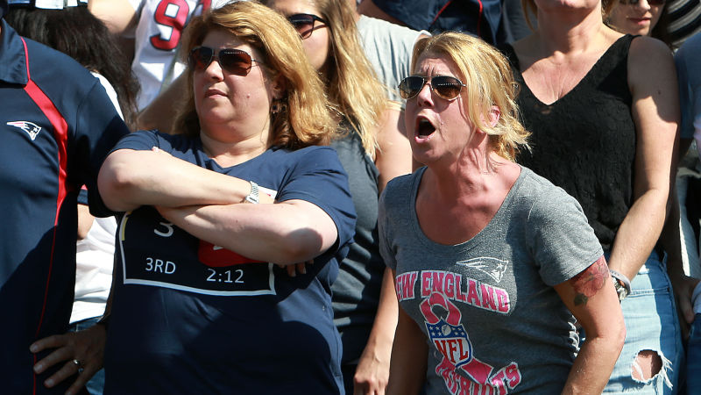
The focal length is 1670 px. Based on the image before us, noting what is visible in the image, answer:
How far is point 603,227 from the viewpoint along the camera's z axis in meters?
5.52

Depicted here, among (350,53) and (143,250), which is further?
(350,53)

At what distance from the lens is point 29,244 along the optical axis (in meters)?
4.89

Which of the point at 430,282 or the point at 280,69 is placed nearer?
the point at 430,282

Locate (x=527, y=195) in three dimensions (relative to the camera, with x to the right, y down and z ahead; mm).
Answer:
(476, -6, 4488)

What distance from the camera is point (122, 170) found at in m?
4.84

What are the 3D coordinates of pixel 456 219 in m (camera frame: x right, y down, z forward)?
(0.30, 0.06, 4.68)

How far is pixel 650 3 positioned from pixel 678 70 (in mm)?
1420

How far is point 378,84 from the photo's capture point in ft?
22.1

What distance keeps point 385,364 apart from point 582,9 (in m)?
1.43

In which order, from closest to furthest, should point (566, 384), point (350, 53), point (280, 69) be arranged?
point (566, 384) → point (280, 69) → point (350, 53)

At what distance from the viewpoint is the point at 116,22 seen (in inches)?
380

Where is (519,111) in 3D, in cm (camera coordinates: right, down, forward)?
(58, -29, 572)

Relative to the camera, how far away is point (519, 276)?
14.8 feet

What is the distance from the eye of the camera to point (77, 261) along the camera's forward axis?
6508mm

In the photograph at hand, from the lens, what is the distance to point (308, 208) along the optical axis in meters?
4.87

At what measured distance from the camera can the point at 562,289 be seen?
4.44m

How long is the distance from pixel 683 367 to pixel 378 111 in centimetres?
169

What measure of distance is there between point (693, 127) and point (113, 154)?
2169 millimetres

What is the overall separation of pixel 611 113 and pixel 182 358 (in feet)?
5.80

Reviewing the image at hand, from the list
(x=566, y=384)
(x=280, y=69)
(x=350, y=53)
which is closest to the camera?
(x=566, y=384)

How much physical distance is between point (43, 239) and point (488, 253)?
1350 mm
